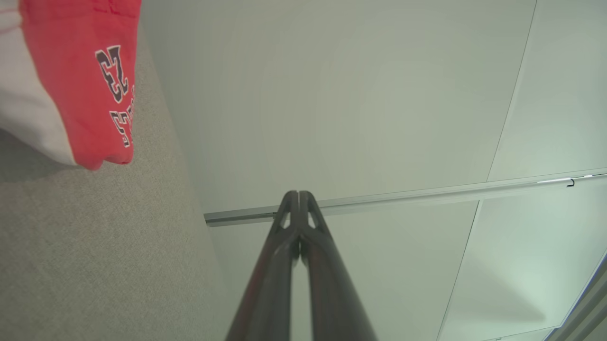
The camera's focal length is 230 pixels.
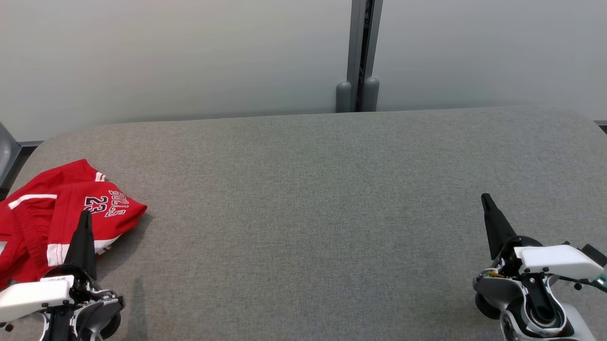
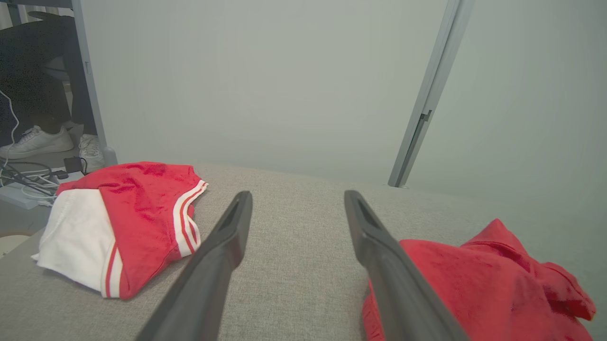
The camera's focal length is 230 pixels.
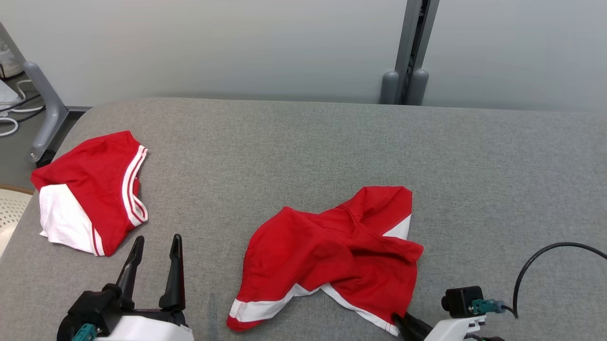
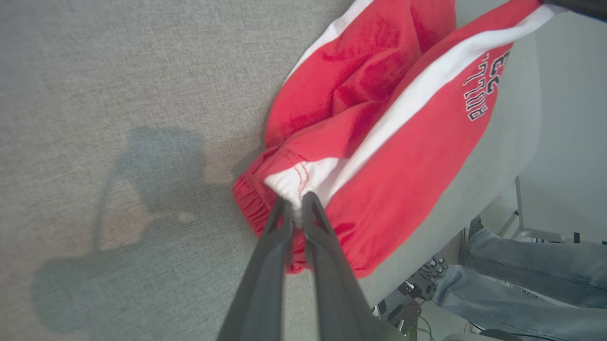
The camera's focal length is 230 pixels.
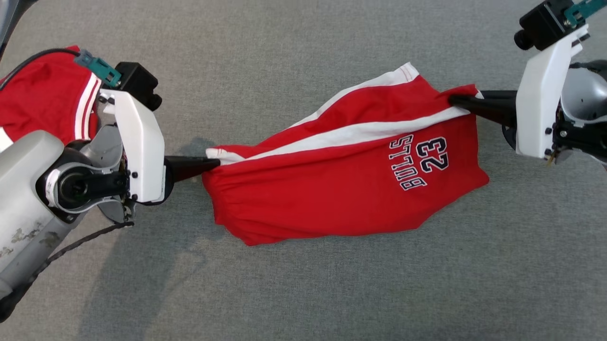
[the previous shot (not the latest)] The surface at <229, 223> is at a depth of 15.7 centimetres.
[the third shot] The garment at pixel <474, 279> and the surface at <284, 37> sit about 65.6 centimetres from each other.
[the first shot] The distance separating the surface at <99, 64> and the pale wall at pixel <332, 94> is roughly 57.5 centimetres.
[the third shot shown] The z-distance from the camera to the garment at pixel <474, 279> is 18.4 centimetres.
